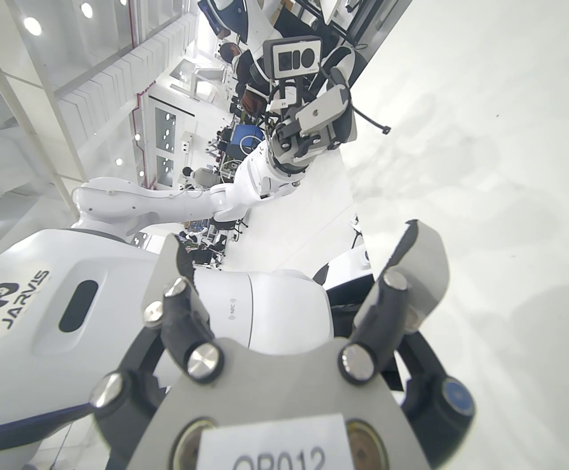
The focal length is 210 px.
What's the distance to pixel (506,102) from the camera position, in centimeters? Close to 19.7 centimeters.
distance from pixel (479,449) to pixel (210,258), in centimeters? Around 545.7 centimeters, point to point.
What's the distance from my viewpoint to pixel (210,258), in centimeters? Approximately 513.5 centimeters.
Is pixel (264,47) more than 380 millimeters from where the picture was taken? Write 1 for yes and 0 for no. 0
